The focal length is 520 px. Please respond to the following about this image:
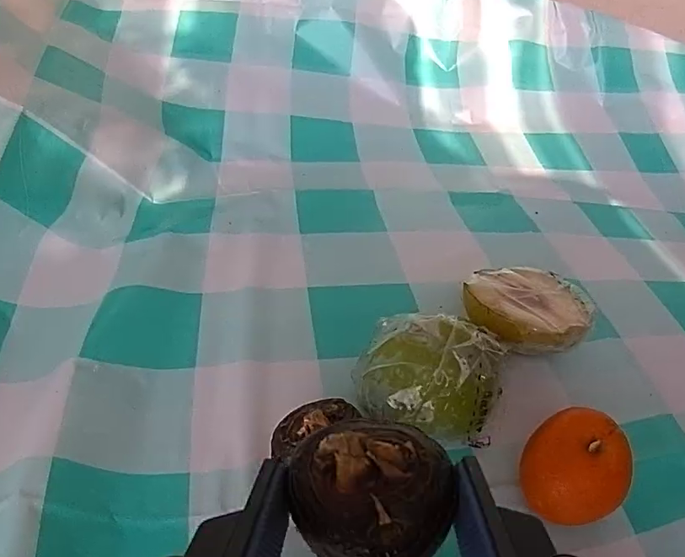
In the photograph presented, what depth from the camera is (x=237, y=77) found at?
43.8cm

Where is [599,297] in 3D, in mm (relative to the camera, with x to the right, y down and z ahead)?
(157, 9, 291)

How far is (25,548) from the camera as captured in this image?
0.14 metres

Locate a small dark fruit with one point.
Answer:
[313, 425]

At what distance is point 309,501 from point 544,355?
0.18m

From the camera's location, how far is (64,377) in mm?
204

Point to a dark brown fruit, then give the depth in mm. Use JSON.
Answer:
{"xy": [371, 509], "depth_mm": 99}

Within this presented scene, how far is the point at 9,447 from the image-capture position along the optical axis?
0.18 meters

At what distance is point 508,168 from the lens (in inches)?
17.16

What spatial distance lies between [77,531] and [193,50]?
16.12 inches

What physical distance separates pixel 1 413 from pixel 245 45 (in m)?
0.38

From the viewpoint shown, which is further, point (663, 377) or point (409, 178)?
point (409, 178)

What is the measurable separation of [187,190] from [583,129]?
0.39 meters

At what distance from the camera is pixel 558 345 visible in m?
0.22

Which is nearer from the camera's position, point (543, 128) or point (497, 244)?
point (497, 244)

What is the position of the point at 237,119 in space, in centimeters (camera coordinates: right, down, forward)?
(-9.0, -13.7, 42.5)

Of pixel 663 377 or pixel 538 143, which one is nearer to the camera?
pixel 663 377

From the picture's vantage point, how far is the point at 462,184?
40.3cm

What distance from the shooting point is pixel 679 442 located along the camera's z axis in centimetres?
20.0

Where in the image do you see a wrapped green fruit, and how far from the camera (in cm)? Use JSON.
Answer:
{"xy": [430, 387], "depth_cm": 19.0}
